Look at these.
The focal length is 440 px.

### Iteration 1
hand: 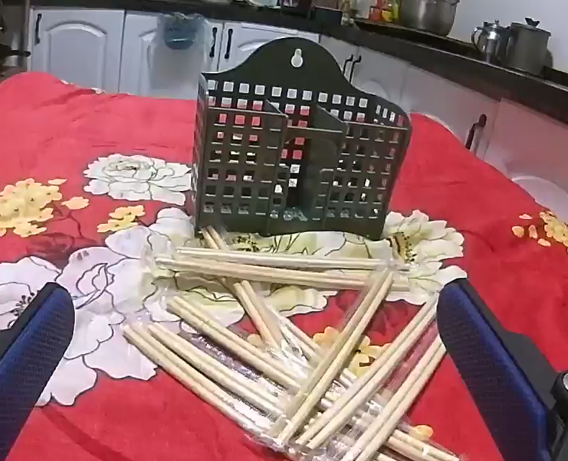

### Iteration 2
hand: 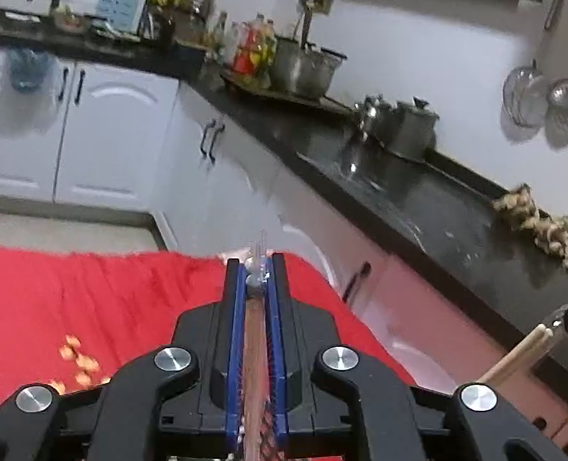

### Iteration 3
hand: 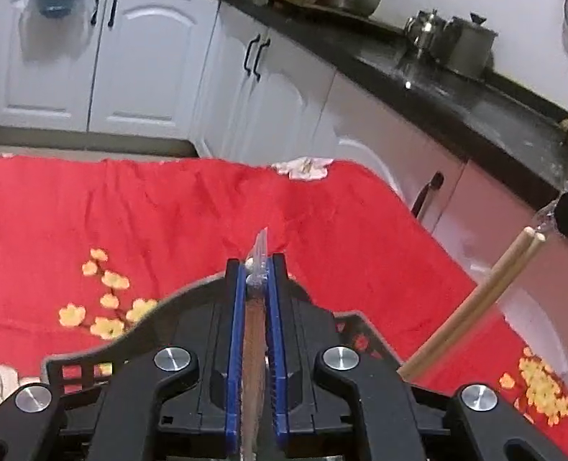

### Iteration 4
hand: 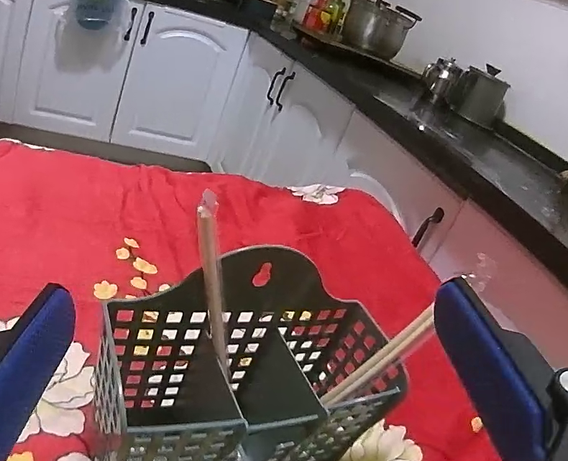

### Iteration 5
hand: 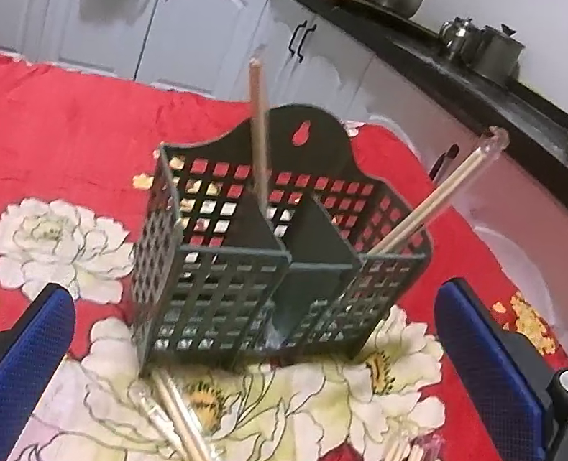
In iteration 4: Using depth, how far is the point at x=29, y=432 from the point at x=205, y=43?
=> 60.5 inches
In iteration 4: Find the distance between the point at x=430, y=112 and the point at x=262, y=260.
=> 33.6 inches
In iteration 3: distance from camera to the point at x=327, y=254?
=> 19.3 inches
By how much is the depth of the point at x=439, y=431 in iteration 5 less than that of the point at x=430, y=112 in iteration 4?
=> 26.1 inches
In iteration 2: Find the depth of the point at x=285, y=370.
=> 3.2 inches
